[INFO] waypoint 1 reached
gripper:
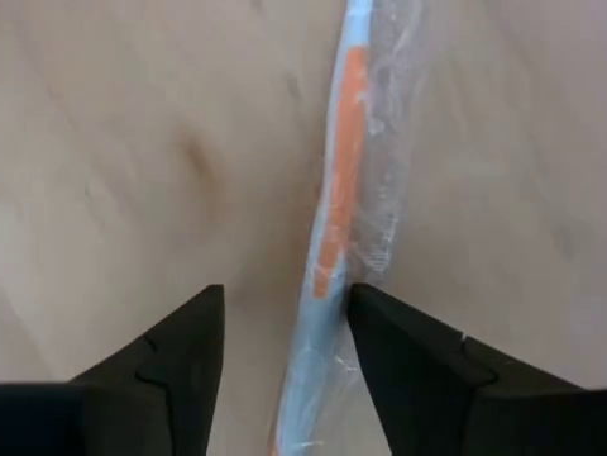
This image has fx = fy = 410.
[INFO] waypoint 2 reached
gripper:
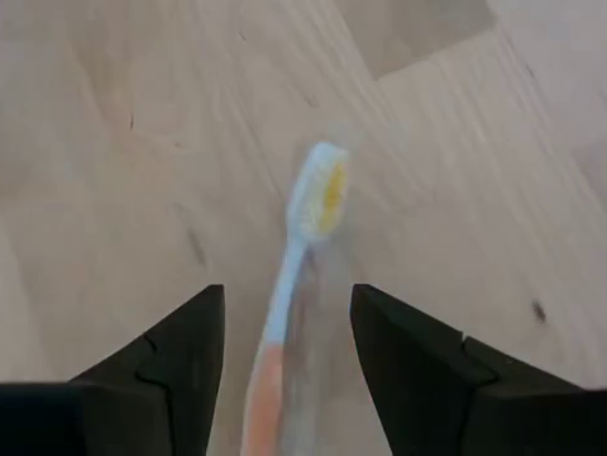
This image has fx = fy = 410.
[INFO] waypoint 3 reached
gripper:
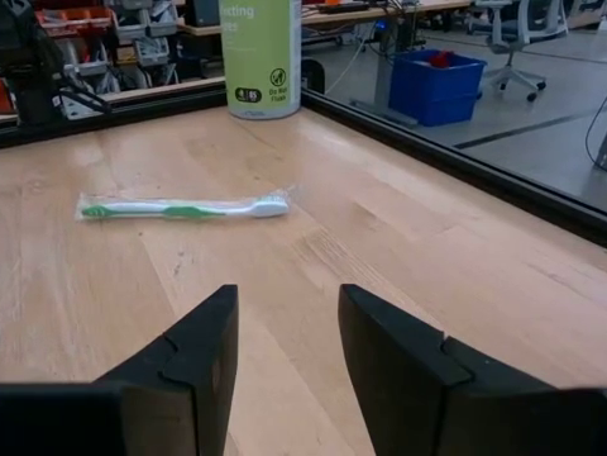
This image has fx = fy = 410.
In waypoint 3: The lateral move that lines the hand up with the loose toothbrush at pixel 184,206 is 3 in left.
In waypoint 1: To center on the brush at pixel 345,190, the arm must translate right.
